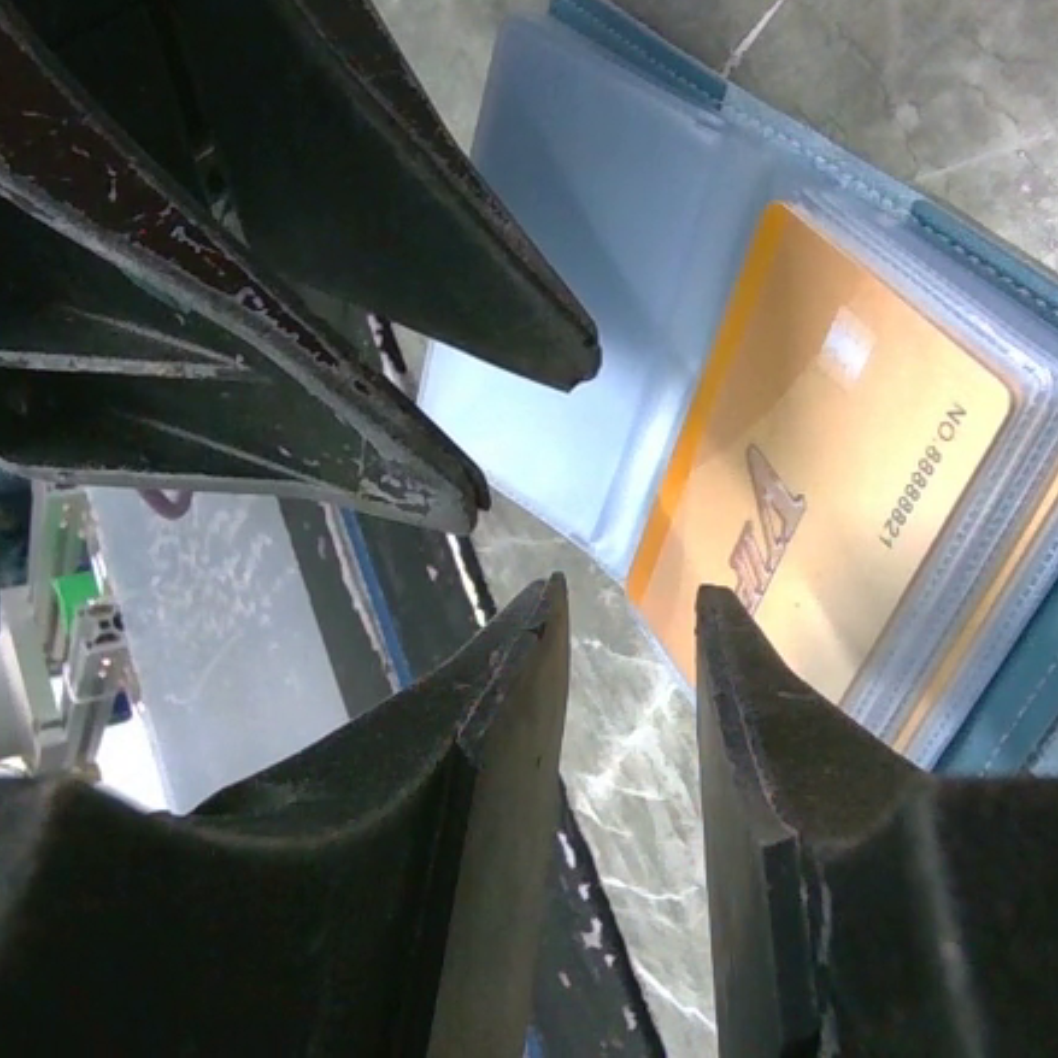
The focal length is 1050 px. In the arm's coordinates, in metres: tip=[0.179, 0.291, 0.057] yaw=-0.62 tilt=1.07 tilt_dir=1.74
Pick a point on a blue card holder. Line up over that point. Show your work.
Blue card holder: pixel (637, 155)
Where the gripper would land: (792, 565)
Offset right in the image ≈ -0.041 m
Offset up in the image ≈ 0.066 m
Image right, in the arm's axes = (cos(yaw), sin(yaw)) = (cos(-0.62), sin(-0.62)) = (0.814, -0.581)
Image up, in the arm's axes = (-sin(yaw), cos(yaw)) = (0.581, 0.814)
Move = offset right × image right + offset up × image up = -0.041 × (0.814, -0.581) + 0.066 × (0.581, 0.814) = (0.005, 0.078) m
New position = tip + move = (0.179, 0.291) + (0.005, 0.078) = (0.184, 0.369) m
Distance to move = √(0.005² + 0.078²) = 0.078 m
Lined up to begin with (within 0.02 m)? 0.078 ≥ 0.02, so no
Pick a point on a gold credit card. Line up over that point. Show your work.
Gold credit card: pixel (849, 413)
Where the gripper would land: (792, 565)
Offset right in the image ≈ 0.011 m
Offset up in the image ≈ 0.026 m
Image right, in the arm's axes = (cos(yaw), sin(yaw)) = (cos(-0.62), sin(-0.62)) = (0.814, -0.581)
Image up, in the arm's axes = (-sin(yaw), cos(yaw)) = (0.581, 0.814)
Move = offset right × image right + offset up × image up = 0.011 × (0.814, -0.581) + 0.026 × (0.581, 0.814) = (0.024, 0.015) m
New position = tip + move = (0.179, 0.291) + (0.024, 0.015) = (0.203, 0.306) m
Distance to move = √(0.024² + 0.015²) = 0.028 m
Lined up to begin with (within 0.02 m)? 0.028 ≥ 0.02, so no
